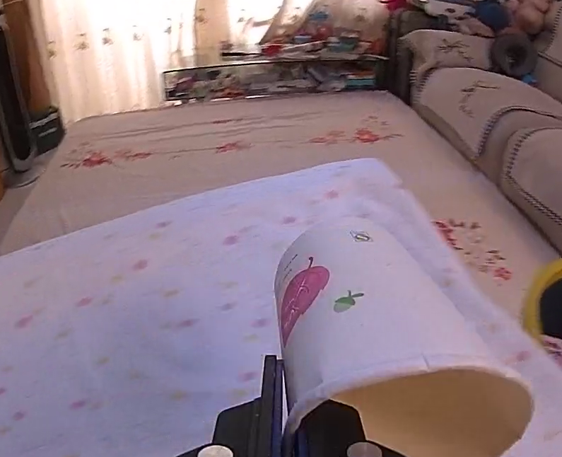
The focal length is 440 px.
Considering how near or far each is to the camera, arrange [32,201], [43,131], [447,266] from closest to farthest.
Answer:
[447,266]
[32,201]
[43,131]

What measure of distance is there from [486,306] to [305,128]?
68.06 inches

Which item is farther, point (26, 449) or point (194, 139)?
point (194, 139)

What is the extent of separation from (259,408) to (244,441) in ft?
0.04

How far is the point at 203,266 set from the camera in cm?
29.9

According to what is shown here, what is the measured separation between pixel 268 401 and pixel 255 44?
2763mm

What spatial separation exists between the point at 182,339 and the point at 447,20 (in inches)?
88.51

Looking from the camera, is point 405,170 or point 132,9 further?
point 132,9

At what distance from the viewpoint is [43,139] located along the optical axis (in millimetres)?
2211

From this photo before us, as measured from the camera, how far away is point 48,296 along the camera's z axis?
0.901ft

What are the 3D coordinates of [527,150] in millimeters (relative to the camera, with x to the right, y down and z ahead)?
(800, -270, 1246)

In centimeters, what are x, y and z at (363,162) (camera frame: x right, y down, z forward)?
(7.7, -6.2, 39.7)

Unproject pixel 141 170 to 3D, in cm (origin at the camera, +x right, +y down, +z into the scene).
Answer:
(-55.0, -23.6, 164.7)

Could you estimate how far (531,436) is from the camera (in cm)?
19.1

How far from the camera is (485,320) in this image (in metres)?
0.26

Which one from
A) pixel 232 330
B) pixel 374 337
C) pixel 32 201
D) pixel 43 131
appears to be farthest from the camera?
pixel 43 131

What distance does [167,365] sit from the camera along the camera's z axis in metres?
0.24

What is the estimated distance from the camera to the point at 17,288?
27.7cm

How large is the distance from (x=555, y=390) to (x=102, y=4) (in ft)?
9.07

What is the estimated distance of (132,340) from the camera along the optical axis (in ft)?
0.83

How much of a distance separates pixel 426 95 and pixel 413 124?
0.16 meters

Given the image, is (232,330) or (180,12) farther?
(180,12)

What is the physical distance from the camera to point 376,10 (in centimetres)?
250.7
